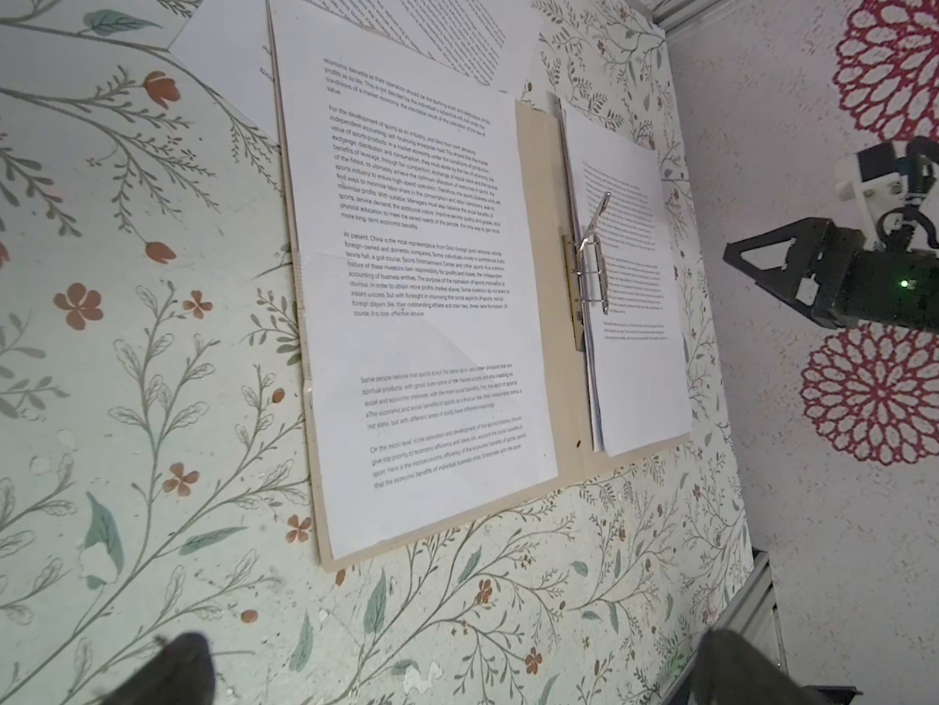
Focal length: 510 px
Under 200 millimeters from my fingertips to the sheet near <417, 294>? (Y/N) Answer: N
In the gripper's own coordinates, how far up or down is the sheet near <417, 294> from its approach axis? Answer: 25 millimeters down
